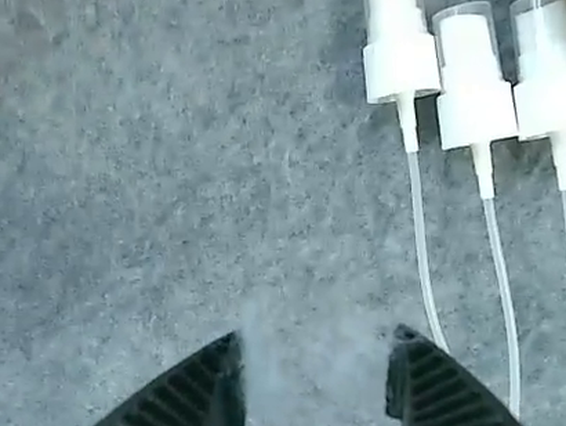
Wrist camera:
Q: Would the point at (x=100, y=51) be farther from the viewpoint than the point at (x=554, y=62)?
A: yes
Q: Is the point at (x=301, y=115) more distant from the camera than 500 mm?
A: no
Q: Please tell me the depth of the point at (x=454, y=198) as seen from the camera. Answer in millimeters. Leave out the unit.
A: 211
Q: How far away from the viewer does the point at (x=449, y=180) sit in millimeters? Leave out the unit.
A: 210
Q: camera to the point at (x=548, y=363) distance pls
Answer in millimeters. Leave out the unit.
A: 212
